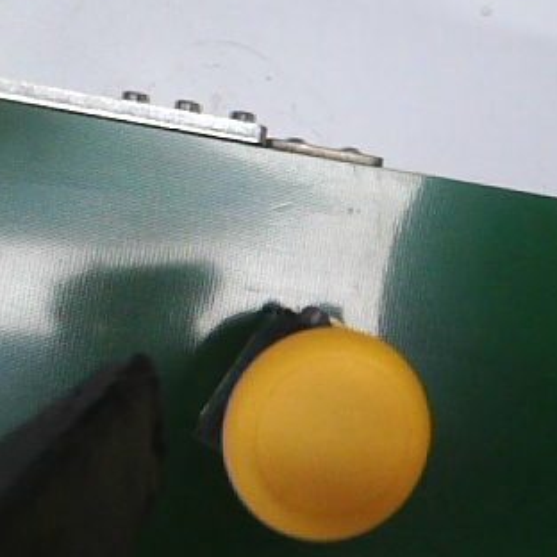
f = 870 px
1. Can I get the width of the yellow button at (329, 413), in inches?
1.5 inches
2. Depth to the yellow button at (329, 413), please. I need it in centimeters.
16.3 centimeters
